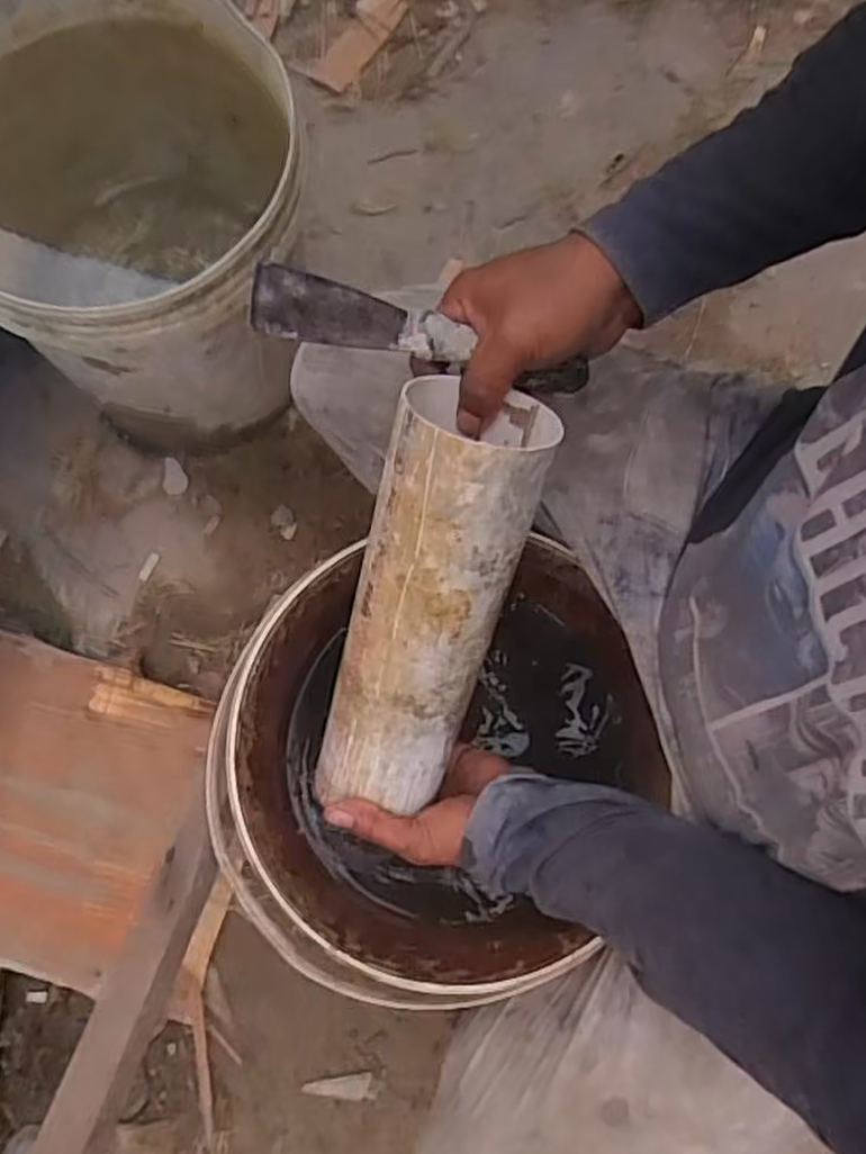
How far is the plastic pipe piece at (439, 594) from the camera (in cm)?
51.0
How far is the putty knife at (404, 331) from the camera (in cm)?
46.5
